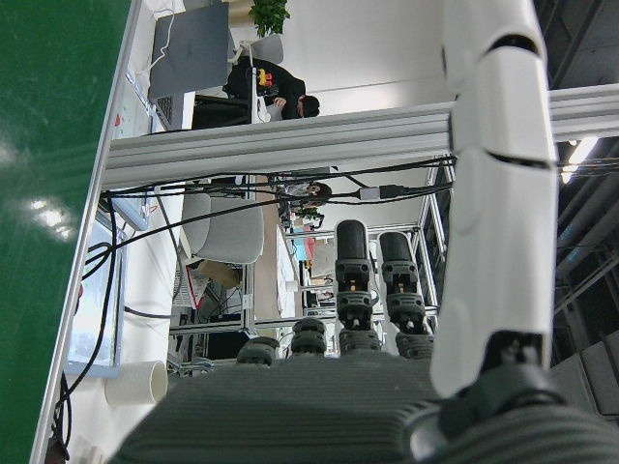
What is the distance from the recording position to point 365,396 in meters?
0.100

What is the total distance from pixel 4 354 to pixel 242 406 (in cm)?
23.4

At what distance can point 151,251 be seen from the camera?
112.3 cm

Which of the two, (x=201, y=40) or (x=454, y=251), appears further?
(x=201, y=40)

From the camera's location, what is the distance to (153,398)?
2.841ft

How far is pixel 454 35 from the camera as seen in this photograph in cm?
11.0

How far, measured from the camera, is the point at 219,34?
123.5 centimetres

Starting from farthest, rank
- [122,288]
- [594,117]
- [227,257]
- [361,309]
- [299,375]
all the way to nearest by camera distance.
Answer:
[227,257]
[122,288]
[594,117]
[361,309]
[299,375]

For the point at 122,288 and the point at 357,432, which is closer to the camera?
the point at 357,432

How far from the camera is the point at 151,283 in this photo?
1106 mm

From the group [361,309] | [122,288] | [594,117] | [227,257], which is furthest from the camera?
[227,257]

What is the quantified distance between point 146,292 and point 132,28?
28.15 inches

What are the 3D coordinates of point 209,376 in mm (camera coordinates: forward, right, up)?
(111, -25, -35)

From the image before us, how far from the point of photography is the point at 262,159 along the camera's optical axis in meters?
0.552

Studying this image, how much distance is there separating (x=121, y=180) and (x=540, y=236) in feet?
1.837

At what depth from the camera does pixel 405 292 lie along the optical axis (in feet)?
0.775

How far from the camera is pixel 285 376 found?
0.360 ft

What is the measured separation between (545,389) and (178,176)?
1.739 feet

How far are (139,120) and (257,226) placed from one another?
1.055 metres

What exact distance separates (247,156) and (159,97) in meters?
0.752

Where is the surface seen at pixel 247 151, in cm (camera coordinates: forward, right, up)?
(55.5, -7.9, 10.4)

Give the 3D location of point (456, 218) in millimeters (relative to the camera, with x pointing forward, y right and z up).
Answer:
(98, 32, 4)

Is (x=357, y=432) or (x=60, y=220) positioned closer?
(x=357, y=432)
